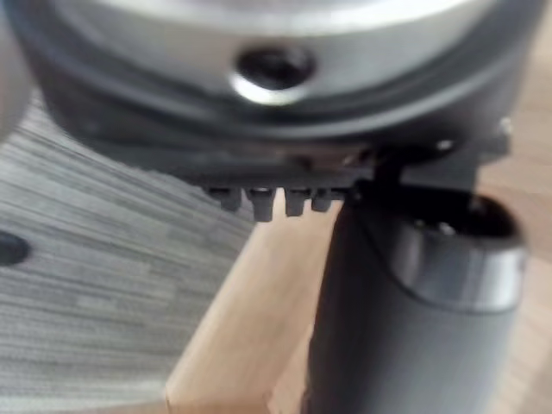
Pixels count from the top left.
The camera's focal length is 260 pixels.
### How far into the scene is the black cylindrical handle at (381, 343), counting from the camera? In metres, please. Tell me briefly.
Measured from the camera, the black cylindrical handle at (381, 343) is 0.048m away.

